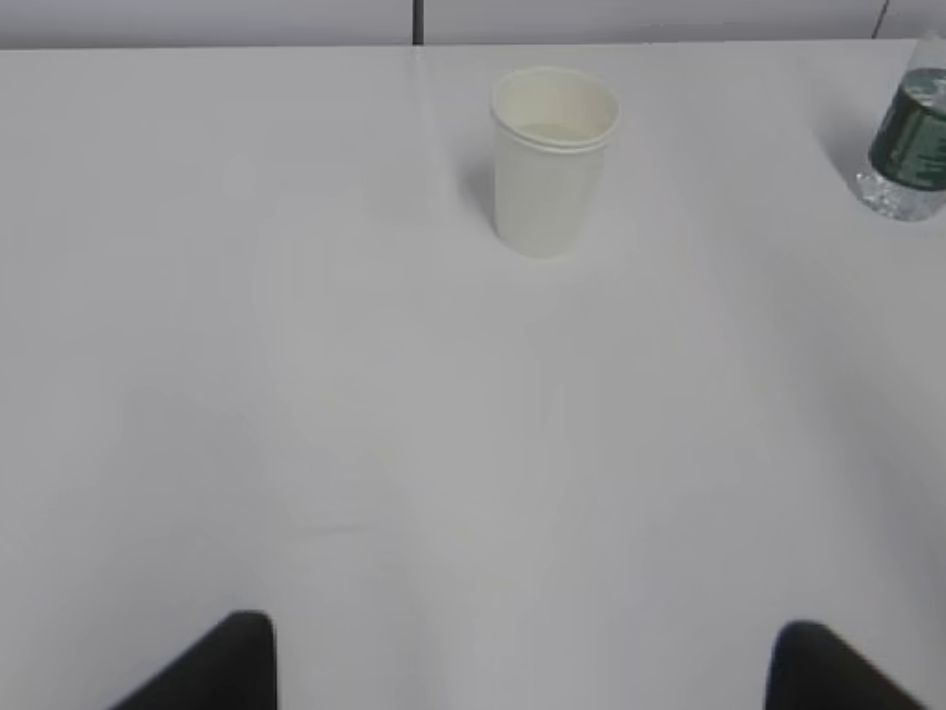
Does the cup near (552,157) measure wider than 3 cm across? yep
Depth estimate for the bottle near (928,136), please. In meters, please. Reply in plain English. From where the picture was taken, the bottle near (928,136) is about 0.550 m away.
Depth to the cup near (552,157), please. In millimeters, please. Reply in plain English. The camera sees the cup near (552,157) at a depth of 469 mm.
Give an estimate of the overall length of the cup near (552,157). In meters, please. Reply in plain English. Tip to tip, the cup near (552,157) measures about 0.102 m.
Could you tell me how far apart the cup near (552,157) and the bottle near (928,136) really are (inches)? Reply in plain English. The Euclidean distance from the cup near (552,157) to the bottle near (928,136) measures 9.6 in.
